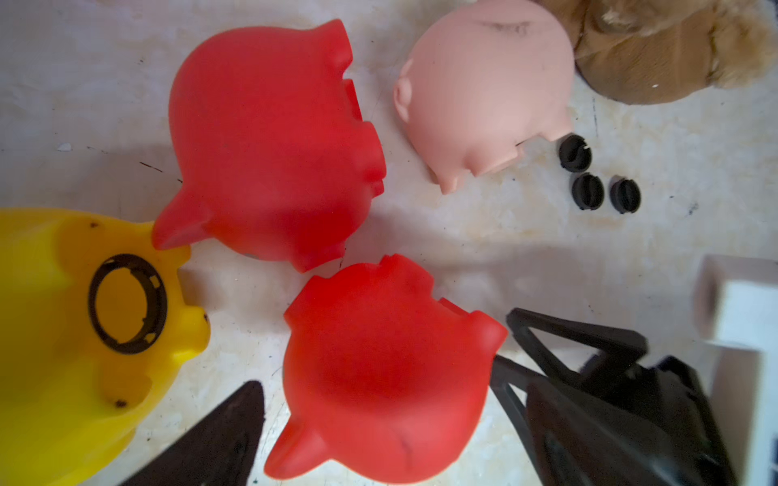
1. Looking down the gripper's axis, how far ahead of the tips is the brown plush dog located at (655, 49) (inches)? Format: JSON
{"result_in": 7.8}
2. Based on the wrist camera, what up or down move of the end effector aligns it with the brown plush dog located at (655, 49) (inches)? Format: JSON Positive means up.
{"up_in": 4.7}
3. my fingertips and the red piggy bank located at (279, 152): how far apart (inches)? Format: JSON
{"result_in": 3.9}
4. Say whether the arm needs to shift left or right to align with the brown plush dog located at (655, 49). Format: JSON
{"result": "right"}
